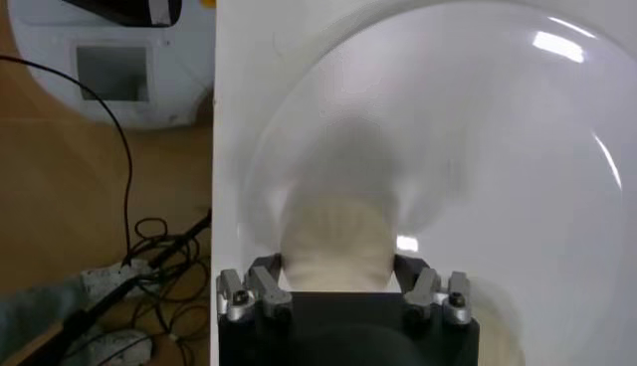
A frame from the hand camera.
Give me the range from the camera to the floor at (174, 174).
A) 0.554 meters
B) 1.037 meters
B)
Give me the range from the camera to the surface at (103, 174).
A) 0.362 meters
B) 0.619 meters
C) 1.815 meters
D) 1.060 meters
D)
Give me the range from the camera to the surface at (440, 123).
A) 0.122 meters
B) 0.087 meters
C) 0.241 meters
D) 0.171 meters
C)
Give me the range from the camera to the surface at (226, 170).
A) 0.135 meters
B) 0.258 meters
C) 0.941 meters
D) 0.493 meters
B)
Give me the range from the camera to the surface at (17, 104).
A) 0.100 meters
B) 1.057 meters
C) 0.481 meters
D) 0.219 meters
B)
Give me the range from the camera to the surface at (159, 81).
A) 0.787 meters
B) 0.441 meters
A)
